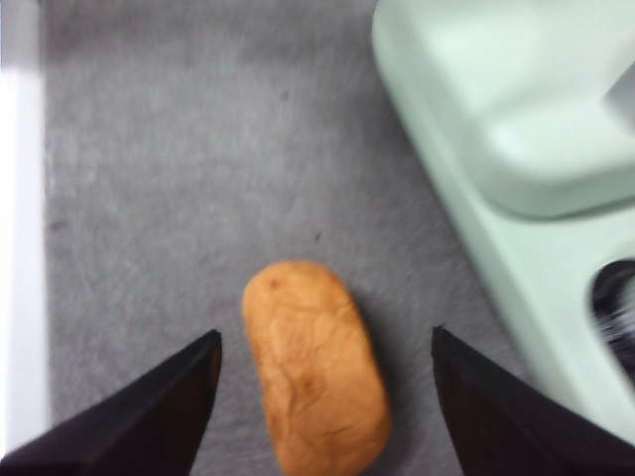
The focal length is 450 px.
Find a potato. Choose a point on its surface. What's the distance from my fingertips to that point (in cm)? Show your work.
Where the fingertips would meet: at (329, 343), depth ≈ 12.3 cm
Potato: at (324, 402), depth ≈ 16.5 cm
Ahead = object depth − fingertip depth = 16.5 − 12.3 = 4.2 cm
Right of the fingertips ≈ -0.1 cm
Down from the fingertips ≈ 3.1 cm
Distance = √(ahead² + right² + down²) = √(4.2² + (-0.1)² + 3.1²) = 5.2 cm
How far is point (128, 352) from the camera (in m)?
0.219
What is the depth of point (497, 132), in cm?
17.7
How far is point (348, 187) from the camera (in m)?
0.268
